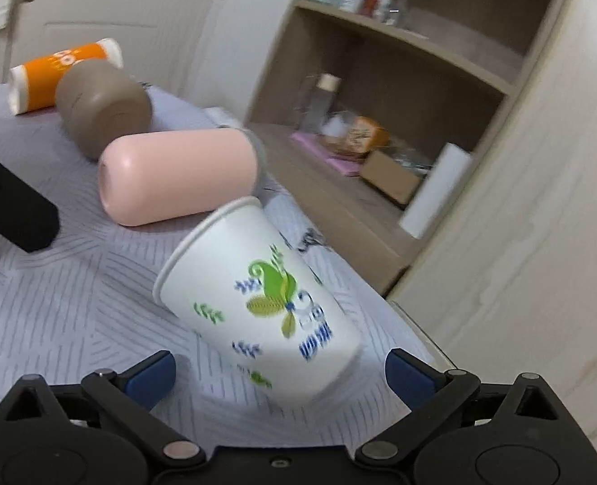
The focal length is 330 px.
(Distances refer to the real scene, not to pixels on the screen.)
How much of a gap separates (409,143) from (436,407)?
0.78m

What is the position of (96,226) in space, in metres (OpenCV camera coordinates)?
(-0.130, -0.013, 0.189)

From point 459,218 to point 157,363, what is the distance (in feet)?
1.32

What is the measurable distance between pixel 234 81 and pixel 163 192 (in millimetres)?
1230

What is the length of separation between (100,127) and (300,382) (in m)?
0.23

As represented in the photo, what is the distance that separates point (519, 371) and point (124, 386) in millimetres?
468

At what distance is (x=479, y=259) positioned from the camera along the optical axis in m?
0.39

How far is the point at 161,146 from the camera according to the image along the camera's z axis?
19.1 cm

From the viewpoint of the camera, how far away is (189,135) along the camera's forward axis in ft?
0.69

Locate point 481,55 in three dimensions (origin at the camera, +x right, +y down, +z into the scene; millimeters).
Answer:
(411, -427, 584)

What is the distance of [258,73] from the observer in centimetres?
113.8

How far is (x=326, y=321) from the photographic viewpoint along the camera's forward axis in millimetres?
129

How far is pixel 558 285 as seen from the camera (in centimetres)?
31.7

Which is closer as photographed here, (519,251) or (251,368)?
(251,368)

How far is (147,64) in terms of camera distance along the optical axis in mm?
1218

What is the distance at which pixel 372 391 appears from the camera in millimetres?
177

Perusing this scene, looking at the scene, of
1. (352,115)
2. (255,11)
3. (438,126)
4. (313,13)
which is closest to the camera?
(313,13)

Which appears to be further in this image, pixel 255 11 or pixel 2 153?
pixel 255 11

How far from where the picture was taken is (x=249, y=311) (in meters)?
0.12

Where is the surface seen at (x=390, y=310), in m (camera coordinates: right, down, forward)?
(0.070, 0.050, 0.242)

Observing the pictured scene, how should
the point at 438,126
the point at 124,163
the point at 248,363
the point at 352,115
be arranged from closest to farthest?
the point at 248,363 < the point at 124,163 < the point at 438,126 < the point at 352,115

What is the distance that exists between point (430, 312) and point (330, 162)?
1.200ft

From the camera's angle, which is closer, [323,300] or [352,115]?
[323,300]
